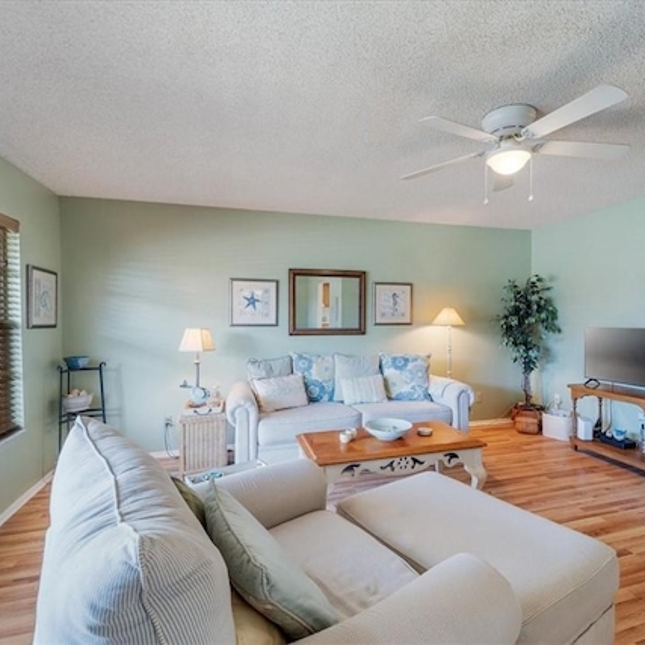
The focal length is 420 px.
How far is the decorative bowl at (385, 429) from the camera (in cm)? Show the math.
Edges: (363, 427), (412, 427)
Physical size ~ 33.0 cm
Size in the image = 412 - 363 = 49 px
Depth = focal length * physical size / size in the image = 420 * 33.0 / 49 = 282.9 cm
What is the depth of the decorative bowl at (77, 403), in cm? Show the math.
Edges: (62, 404), (92, 400)
Physical size ~ 24.9 cm
Size in the image = sqrt((92 - 62)**2 + (404 - 400)**2) = 30 px
Depth = focal length * physical size / size in the image = 420 * 24.9 / 30 = 348.6 cm
